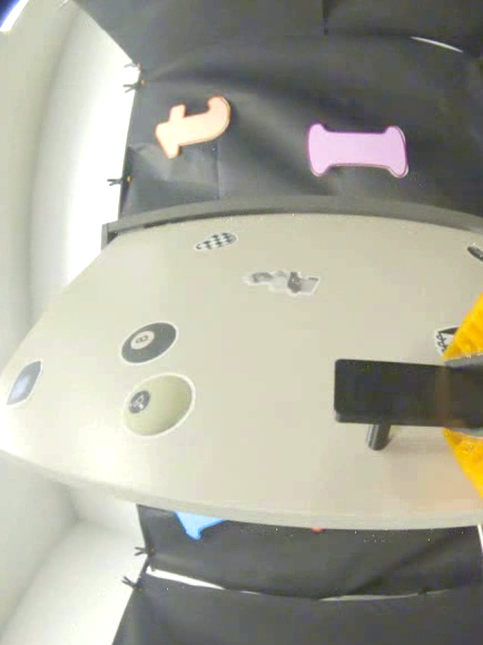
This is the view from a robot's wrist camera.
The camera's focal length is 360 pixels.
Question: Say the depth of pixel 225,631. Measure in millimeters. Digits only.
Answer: 809

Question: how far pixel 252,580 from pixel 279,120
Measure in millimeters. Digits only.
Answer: 1454

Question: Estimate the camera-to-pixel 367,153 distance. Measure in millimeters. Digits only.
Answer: 823

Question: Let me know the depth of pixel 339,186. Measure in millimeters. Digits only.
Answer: 861

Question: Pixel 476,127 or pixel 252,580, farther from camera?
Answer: pixel 252,580

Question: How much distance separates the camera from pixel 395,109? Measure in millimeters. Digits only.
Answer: 781

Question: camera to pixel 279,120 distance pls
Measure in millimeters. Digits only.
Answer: 879

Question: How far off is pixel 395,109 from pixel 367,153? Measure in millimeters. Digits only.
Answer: 185

